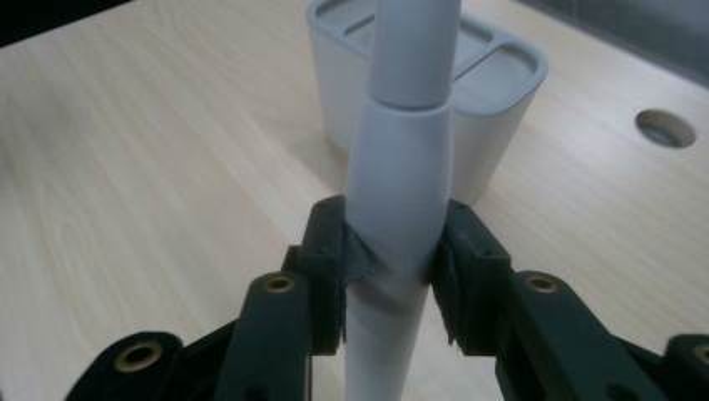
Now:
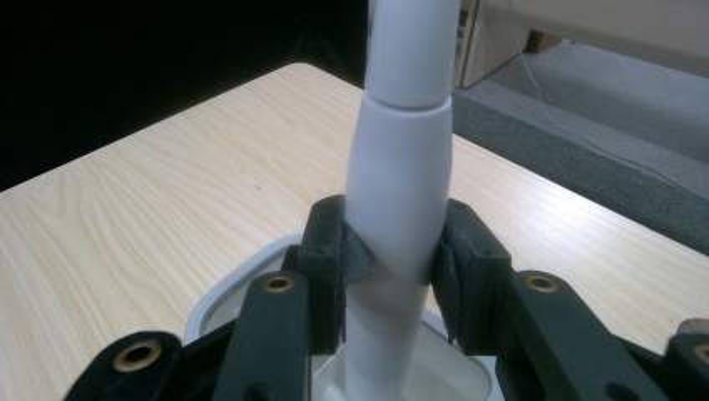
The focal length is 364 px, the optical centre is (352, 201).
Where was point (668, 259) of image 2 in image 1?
[645, 75]
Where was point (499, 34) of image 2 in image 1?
out of view
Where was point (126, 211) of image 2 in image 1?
[211, 26]
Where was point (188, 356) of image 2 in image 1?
on the gripper
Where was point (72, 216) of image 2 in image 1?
[170, 27]
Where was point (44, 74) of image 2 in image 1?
out of view
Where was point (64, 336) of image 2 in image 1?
[183, 95]
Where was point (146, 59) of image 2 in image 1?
out of view
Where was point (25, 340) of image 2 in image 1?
[157, 95]
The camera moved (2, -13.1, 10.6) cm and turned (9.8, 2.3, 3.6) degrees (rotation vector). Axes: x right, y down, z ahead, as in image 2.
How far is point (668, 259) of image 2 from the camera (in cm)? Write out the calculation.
Match in image 1: (645, 75)
Lens distortion: small
Without the rotation = (645, 75) rotated by (-9.8, -2.3, -3.6) degrees = (603, 128)
Shift in y = 128 - 259 = -131 px
Pixels from centre = 128 - 201 = -73 px
Depth = (focal length * move down - pixels from centre * move ahead) / shift = (364 * (-13.1) - (-73) * 10.6) / (-131) = (-4768.4 - (-773.8)) / (-131) = -3994.6 / (-131) = 30.5 cm
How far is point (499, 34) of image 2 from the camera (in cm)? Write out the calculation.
Match in image 1: out of view, so can't triangulate
Depth: about 180.4 cm
